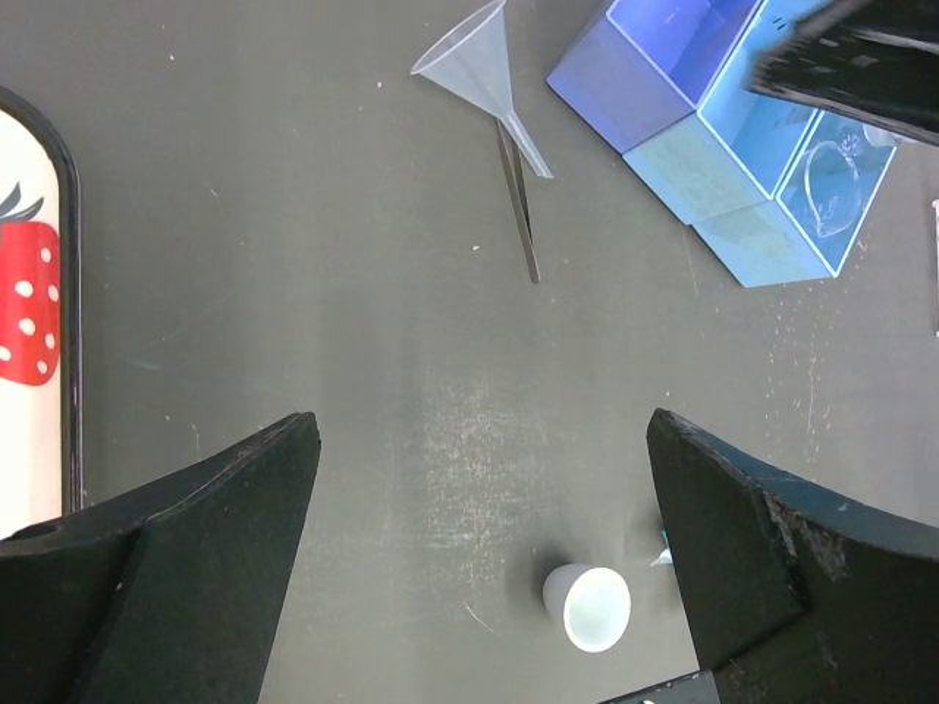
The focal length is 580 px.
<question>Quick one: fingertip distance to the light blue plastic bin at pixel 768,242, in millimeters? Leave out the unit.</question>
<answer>308</answer>
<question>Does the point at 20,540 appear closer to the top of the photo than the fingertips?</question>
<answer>no</answer>
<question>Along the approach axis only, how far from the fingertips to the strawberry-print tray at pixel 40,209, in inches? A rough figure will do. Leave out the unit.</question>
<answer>5</answer>
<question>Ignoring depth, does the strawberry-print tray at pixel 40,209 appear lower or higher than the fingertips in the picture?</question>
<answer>higher</answer>
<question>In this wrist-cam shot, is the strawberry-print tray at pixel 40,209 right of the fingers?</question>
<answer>no</answer>
